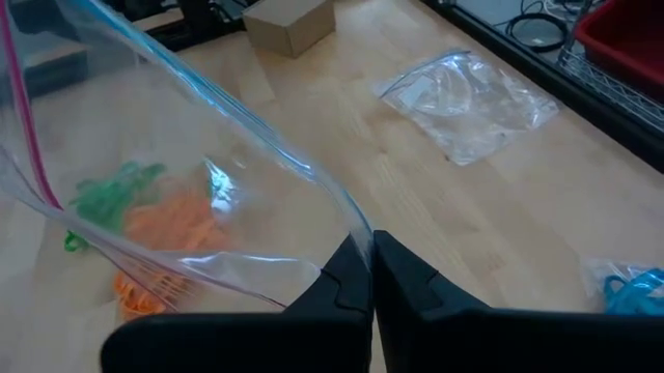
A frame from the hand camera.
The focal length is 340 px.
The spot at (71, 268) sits 13 inches from the camera.
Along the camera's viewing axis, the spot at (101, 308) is 12 inches out.
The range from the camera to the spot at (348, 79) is 18 inches.
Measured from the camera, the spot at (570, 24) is 67 inches away.
